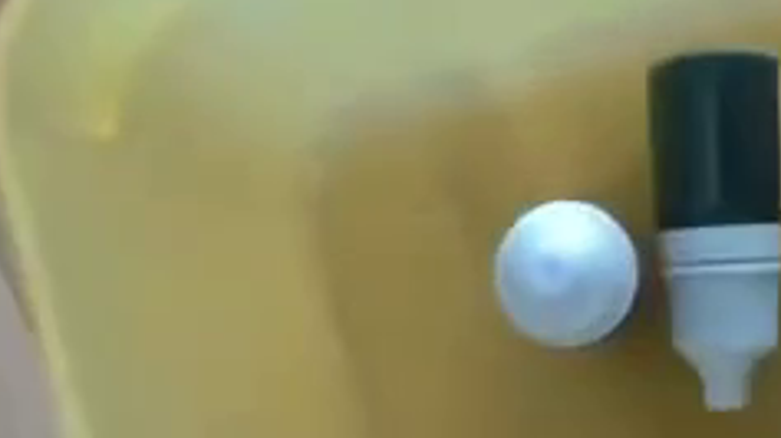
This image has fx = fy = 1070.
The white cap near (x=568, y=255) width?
0.018 m.

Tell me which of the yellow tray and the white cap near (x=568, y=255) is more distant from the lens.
The yellow tray.

